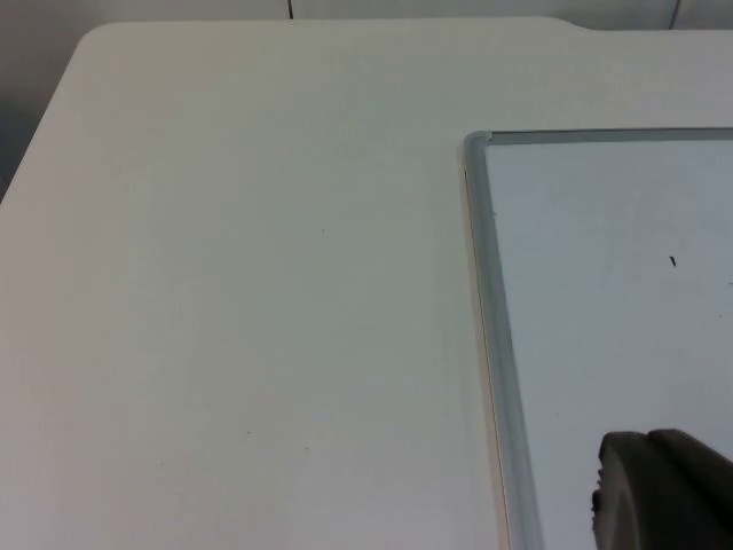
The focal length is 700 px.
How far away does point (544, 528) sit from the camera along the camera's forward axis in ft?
1.265

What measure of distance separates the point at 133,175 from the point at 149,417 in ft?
0.764

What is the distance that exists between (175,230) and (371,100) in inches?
8.91

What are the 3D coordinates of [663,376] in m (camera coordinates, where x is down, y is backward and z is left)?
(0.056, -0.447, -0.185)

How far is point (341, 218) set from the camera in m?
0.547

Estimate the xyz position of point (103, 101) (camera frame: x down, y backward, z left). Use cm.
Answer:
(-17.1, -64.9, 24.5)

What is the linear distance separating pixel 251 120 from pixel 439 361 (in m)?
0.301

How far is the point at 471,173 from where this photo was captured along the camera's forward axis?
57.7cm

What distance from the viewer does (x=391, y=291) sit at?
498 mm

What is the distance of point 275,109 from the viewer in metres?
0.640

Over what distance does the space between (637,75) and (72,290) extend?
1.746 ft

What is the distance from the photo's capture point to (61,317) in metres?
0.484

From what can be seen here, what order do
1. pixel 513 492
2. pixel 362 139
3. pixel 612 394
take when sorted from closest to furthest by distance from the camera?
pixel 513 492 < pixel 612 394 < pixel 362 139

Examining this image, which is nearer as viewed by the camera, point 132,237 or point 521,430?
point 521,430

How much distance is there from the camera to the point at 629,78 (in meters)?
0.667

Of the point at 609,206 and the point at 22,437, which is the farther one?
the point at 609,206

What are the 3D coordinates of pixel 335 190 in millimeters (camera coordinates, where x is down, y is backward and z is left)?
(-79, -568, 29)

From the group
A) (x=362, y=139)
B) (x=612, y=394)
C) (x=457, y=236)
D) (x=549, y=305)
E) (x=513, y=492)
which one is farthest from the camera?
(x=362, y=139)

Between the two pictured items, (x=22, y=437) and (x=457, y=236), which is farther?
(x=457, y=236)

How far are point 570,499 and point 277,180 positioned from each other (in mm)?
332

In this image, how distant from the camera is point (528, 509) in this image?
393mm

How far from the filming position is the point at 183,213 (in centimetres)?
55.1

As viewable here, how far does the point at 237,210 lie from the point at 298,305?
11.1 centimetres
